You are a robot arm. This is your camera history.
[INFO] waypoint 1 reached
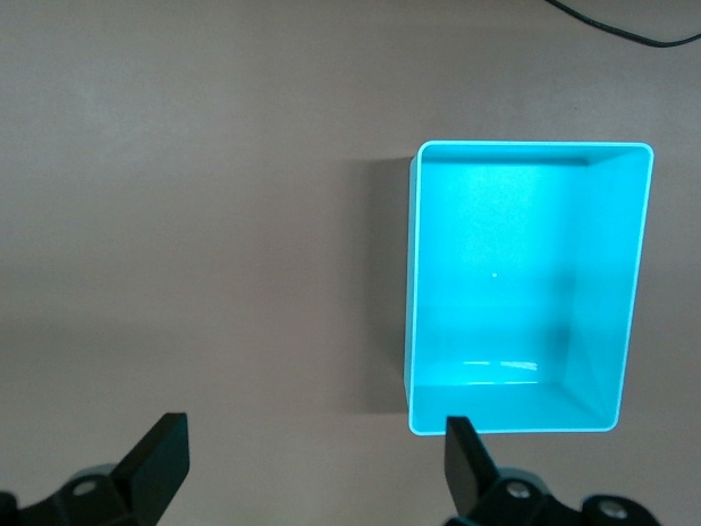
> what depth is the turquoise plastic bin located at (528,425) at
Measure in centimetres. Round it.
50 cm
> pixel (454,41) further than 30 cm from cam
Yes
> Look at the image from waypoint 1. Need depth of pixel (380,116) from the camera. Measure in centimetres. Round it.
52 cm
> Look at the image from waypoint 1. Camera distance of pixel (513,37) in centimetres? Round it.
51 cm
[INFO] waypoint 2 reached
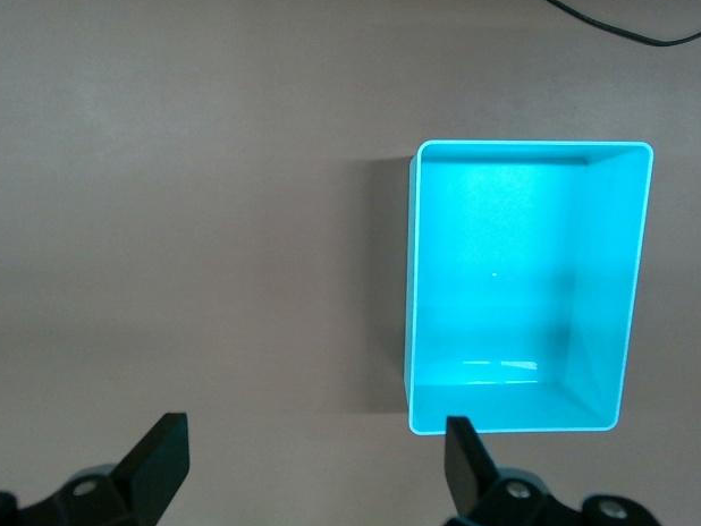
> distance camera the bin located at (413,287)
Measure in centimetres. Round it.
47 cm
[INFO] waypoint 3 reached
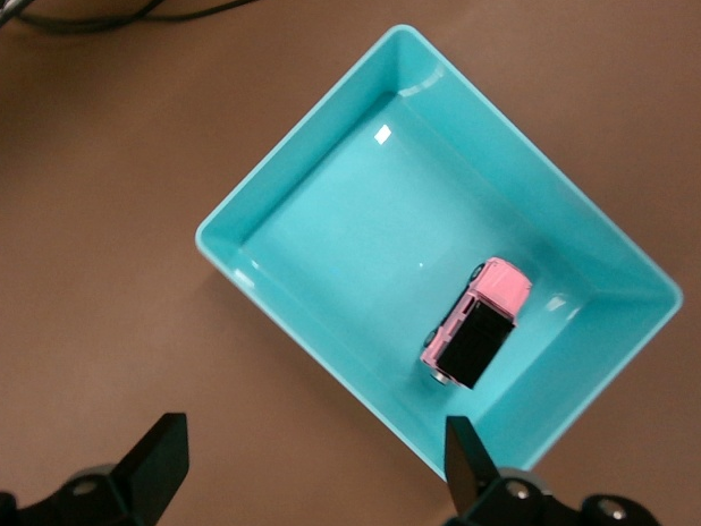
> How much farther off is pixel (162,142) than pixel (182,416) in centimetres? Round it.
29 cm
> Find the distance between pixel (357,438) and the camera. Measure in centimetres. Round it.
43 cm
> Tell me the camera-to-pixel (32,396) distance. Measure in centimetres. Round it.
43 cm
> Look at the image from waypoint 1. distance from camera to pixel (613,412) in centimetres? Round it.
50 cm
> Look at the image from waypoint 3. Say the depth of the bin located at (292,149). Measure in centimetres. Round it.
36 cm
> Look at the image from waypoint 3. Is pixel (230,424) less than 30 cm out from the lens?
No
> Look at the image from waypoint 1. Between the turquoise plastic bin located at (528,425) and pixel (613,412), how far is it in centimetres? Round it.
10 cm
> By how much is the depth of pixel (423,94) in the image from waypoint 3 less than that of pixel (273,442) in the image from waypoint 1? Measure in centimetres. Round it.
19 cm
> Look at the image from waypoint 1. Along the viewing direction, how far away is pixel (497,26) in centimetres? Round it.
50 cm
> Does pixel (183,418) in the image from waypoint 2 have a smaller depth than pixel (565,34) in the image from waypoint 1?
Yes
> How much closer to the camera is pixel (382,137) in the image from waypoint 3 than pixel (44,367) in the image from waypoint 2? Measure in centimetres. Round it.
13 cm
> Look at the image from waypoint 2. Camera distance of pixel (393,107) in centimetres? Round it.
52 cm
